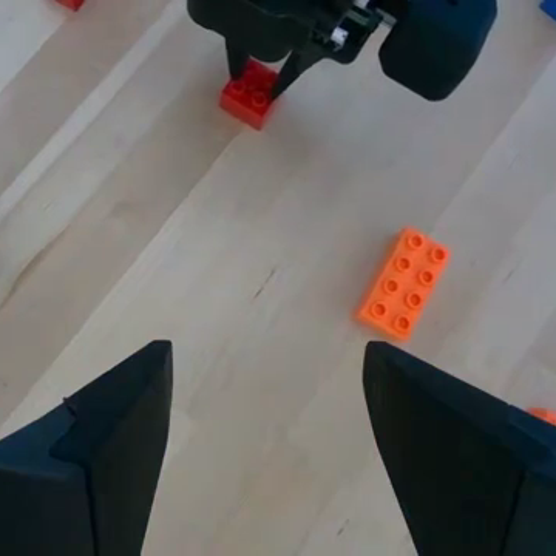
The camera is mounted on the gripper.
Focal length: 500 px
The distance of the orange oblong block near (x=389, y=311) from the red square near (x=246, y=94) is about 16.2 centimetres.
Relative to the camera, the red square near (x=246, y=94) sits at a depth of 31.8 centimetres.
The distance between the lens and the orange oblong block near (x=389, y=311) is 30.2 centimetres.
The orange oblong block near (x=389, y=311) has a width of 3.2 centimetres.
